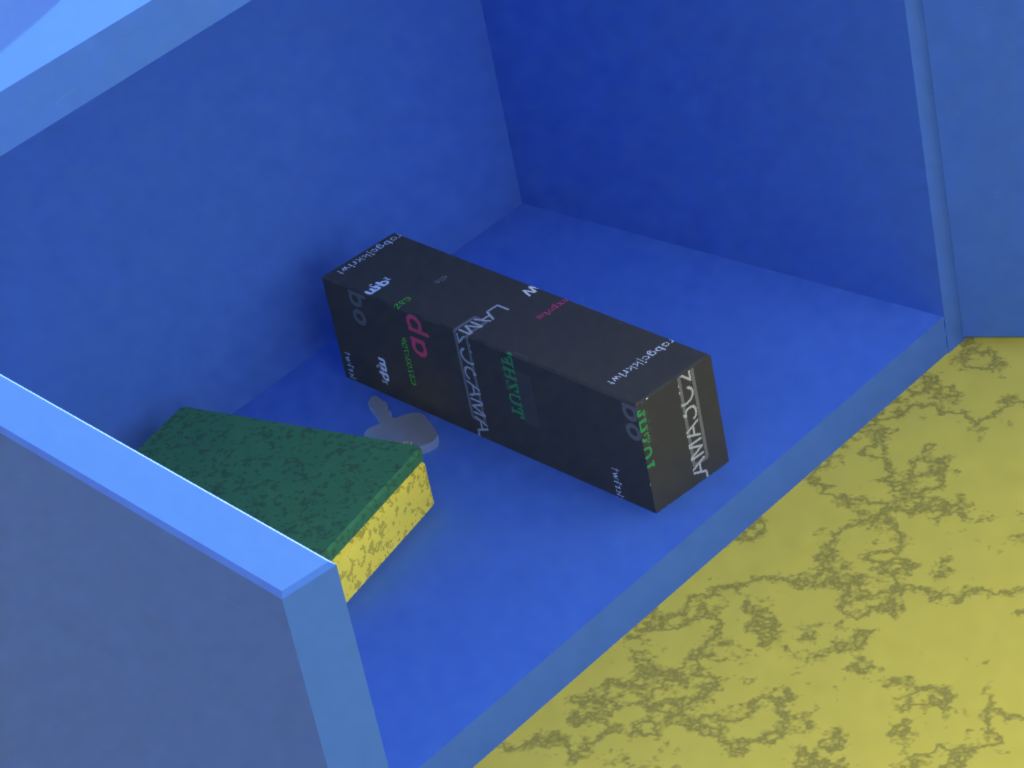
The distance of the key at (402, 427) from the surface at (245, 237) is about 9.9 cm.
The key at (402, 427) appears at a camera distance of 122.4 cm.
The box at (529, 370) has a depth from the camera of 116.5 cm.
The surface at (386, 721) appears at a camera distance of 107.6 cm.
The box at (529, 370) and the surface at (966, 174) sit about 18.4 cm from each other.
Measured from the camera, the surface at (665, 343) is 115.6 cm away.
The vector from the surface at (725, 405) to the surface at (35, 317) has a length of 26.1 cm.
